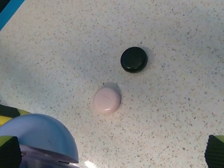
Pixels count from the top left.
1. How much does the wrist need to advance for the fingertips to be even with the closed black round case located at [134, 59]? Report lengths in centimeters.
27.7 cm
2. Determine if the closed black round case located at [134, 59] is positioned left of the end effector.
no
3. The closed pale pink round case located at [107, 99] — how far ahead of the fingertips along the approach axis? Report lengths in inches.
9.4 in
